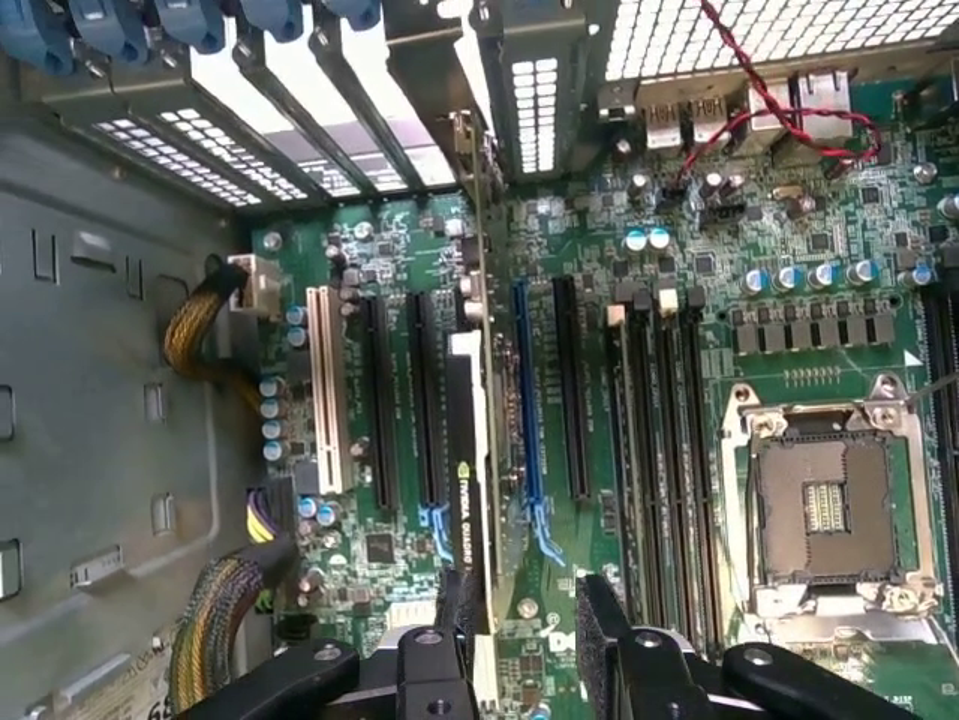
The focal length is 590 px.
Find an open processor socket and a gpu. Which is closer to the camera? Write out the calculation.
Open processor socket: at (824, 512), depth: about 23.2 cm
Gpu: at (477, 452), depth: about 17.1 cm
Depths: 17.1 < 23.2
Answer: gpu
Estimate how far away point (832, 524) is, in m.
0.232
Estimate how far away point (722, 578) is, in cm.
23.6
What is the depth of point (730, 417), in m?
0.237
